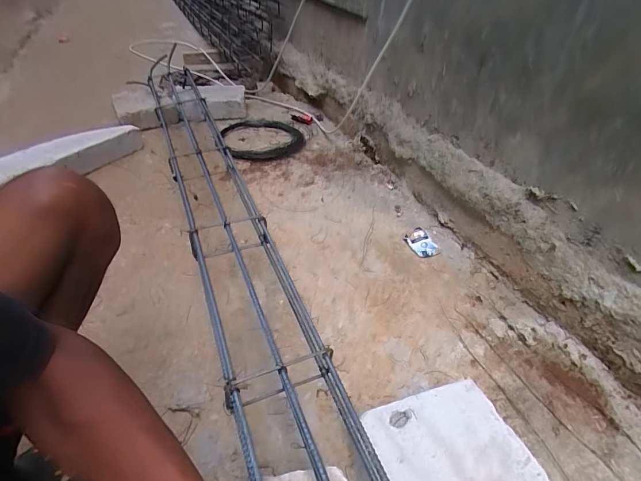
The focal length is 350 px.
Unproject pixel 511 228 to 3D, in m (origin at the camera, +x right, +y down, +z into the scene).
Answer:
(0.402, -0.025, 0.730)

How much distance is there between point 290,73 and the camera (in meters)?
1.816

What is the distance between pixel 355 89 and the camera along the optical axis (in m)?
1.314

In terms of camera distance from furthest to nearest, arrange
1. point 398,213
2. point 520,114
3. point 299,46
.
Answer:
point 299,46, point 398,213, point 520,114

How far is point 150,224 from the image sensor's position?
0.915 meters

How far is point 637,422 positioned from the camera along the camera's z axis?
0.558m

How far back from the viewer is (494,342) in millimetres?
674

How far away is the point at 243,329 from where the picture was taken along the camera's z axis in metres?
0.675

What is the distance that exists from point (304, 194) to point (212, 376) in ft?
2.008

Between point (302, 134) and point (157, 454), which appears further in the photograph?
point (302, 134)

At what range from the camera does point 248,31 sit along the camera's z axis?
86.14 inches

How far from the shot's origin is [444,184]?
0.871 metres

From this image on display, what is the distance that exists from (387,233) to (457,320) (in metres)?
0.296

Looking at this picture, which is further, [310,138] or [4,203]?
[310,138]

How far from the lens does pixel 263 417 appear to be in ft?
1.792

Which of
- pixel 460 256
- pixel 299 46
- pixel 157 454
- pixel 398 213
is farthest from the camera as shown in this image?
pixel 299 46

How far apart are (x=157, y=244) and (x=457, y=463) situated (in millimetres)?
768

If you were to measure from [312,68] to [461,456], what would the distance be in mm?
1621

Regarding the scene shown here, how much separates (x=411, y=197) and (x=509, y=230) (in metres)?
0.334

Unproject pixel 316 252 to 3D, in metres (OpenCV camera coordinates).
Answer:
(-0.010, 0.030, 0.849)

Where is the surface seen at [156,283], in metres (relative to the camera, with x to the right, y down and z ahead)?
(-0.352, 0.093, 0.745)

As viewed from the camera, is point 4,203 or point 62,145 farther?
point 62,145

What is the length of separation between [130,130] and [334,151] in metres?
0.726
